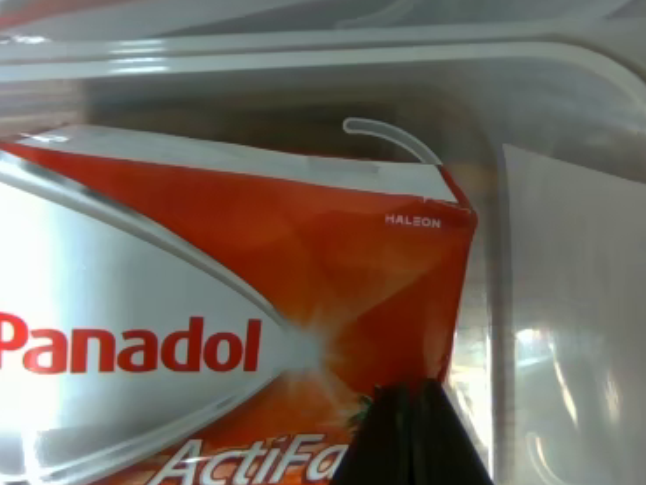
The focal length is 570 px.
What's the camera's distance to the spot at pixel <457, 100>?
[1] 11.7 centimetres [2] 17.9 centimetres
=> 1
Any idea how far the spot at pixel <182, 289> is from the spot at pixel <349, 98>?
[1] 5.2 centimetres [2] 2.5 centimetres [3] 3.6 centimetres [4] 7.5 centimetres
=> 1
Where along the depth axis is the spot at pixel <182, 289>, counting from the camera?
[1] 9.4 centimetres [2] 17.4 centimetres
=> 1
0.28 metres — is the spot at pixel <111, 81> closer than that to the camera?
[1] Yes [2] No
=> 1
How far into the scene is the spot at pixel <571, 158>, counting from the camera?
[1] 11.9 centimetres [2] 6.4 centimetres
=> 1
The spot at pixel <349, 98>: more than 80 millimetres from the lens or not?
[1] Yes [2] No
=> 1
